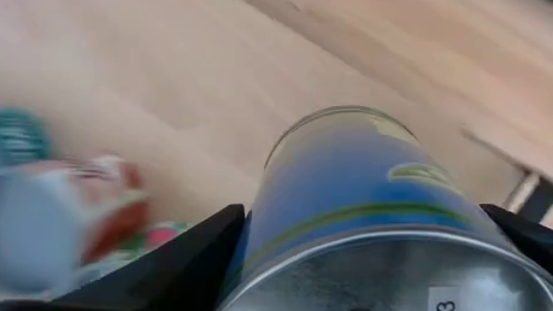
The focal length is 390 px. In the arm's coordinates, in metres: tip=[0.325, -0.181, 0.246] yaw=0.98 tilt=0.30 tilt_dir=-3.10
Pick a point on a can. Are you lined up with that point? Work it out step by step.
Can: pixel (368, 233)
Where the gripper would land: (366, 219)
Offset right in the image ≈ 0.005 m
Offset up in the image ≈ 0.013 m, after correcting for the viewing angle (in raw pixels, the point is below the landing spot)
Image right, in the arm's axes = (cos(yaw), sin(yaw)) = (cos(0.98), sin(0.98)) = (0.557, 0.830)
Image up, in the arm's axes = (-sin(yaw), cos(yaw)) = (-0.830, 0.557)
Move = offset right × image right + offset up × image up = 0.005 × (0.557, 0.830) + 0.013 × (-0.830, 0.557) = (-0.008, 0.011) m
Target = tip + move = (0.325, -0.181) + (-0.008, 0.011) = (0.317, -0.170) m
Length of the move = √((-0.008)² + 0.011²) = 0.014 m
Lined up (within 0.02 m)? 0.014 < 0.02, so yes
